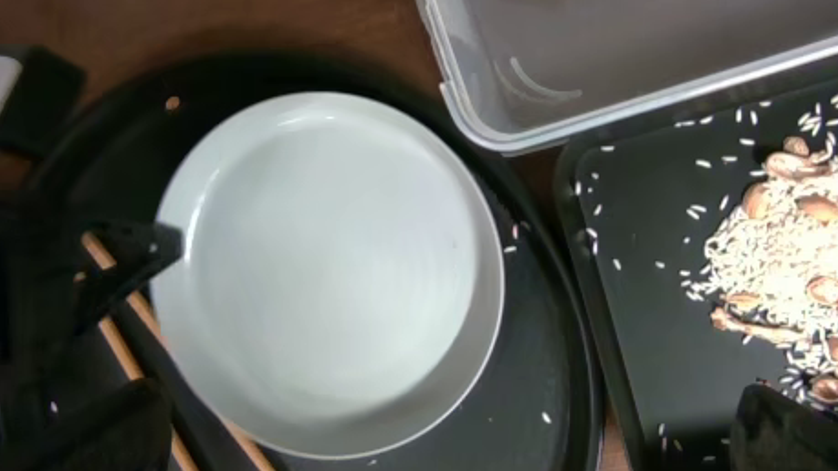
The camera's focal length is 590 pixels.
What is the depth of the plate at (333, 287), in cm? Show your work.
Real span: about 19.8 cm
Edges: (327, 94), (327, 457)
Span in the image = 457 - 94 = 363 px
Distance = focal length * real span / span in the image = 590 * 19.8 / 363 = 32.2 cm
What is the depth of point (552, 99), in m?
0.293
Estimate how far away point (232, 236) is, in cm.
33.1
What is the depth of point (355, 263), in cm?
31.8
